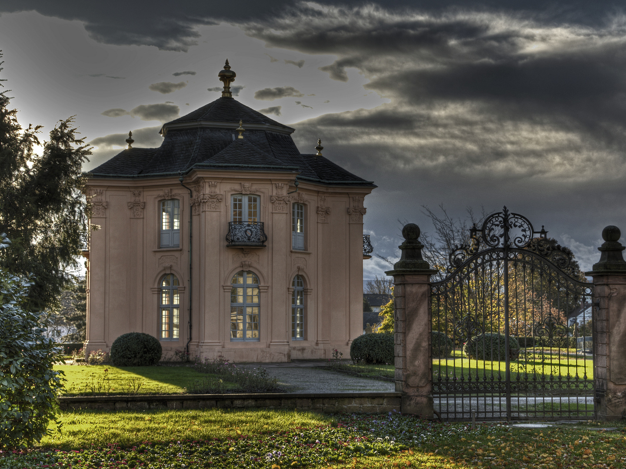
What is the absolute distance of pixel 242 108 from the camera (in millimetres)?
31292

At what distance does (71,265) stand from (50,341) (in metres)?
17.2

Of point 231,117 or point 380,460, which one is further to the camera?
point 231,117

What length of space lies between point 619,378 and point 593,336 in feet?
2.62

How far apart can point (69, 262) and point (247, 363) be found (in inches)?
292

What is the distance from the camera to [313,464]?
8727 millimetres

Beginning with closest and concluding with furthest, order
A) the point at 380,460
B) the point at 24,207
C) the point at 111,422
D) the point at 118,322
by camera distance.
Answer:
the point at 380,460
the point at 111,422
the point at 24,207
the point at 118,322

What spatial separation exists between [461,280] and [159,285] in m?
18.8

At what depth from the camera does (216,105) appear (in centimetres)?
3128

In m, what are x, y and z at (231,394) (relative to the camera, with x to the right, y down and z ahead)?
(-1.45, 2.86, 12.22)

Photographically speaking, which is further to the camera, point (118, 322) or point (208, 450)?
point (118, 322)

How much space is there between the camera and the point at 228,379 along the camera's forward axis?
1740 cm

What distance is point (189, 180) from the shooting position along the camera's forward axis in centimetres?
2747

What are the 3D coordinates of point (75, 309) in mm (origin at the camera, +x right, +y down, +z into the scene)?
(-16148, 5097, 46396)

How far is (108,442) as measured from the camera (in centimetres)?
945

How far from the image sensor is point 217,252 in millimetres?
26184

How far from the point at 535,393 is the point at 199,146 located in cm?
2055

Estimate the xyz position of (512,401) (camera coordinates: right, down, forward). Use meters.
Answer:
(4.72, 3.95, 16.14)

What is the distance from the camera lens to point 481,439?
10109mm

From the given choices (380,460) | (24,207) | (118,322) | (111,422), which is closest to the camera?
(380,460)

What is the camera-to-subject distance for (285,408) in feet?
38.7

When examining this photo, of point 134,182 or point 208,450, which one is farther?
point 134,182

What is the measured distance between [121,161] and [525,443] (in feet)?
78.5
